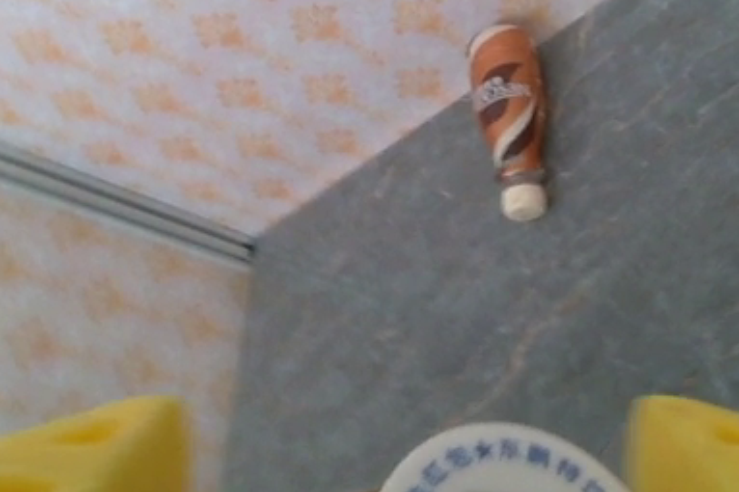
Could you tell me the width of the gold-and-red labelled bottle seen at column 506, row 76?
5.1 centimeters.
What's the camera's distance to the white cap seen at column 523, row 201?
57.8 centimeters.
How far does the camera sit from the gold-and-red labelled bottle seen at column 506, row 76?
61.4 centimeters.
